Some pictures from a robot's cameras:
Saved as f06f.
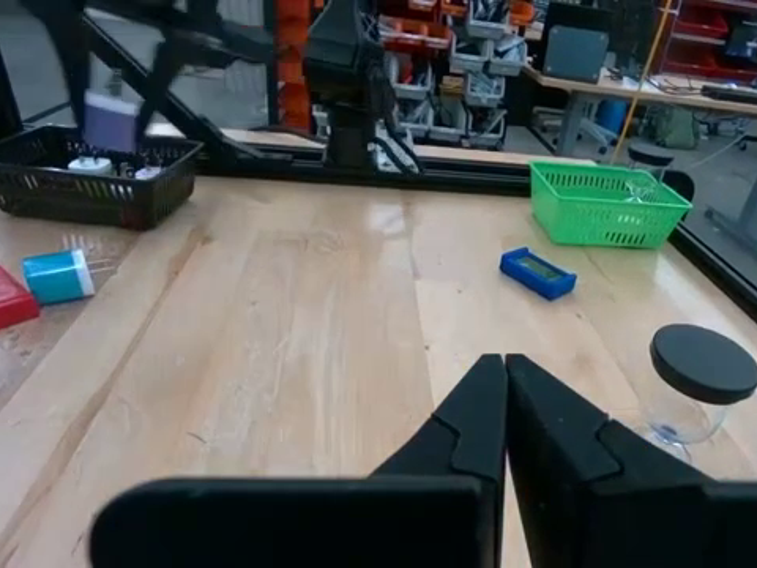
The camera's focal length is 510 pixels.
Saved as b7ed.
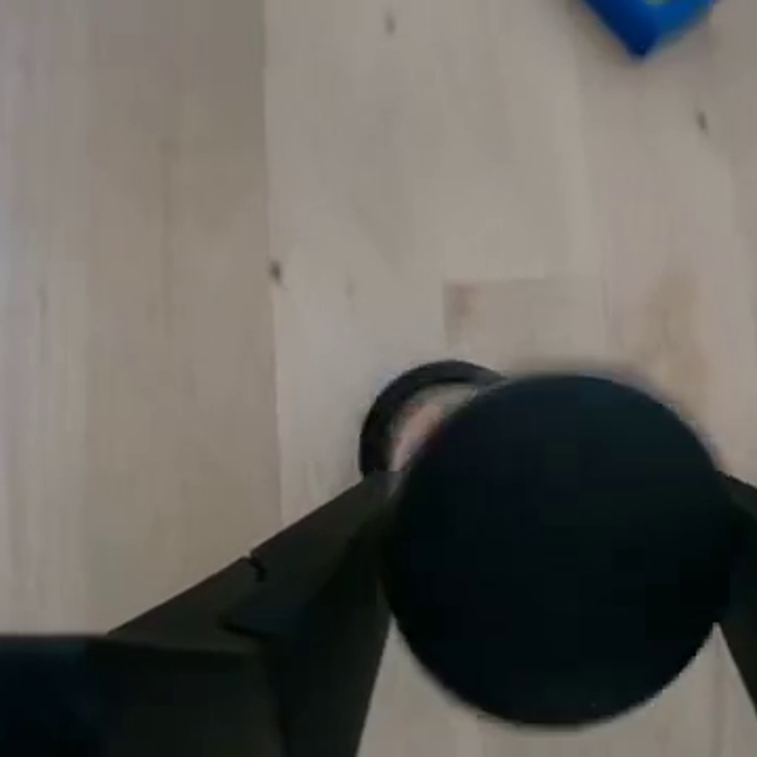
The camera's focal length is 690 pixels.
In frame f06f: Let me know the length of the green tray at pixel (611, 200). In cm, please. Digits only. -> 16
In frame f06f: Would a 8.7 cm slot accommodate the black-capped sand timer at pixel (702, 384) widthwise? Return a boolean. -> True
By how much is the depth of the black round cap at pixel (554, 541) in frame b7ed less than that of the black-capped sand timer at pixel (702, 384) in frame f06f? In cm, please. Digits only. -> 14
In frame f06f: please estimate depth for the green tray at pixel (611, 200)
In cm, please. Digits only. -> 51
